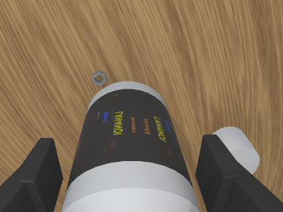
1. Estimate how far from the lens the bottle at (129,193) is. (in inches)
3.0
2. In this picture, how far from the camera is the nut at (98,82) in inches?
6.5
3. Let me know the depth of the spot at (31,86). (in inches)
6.5
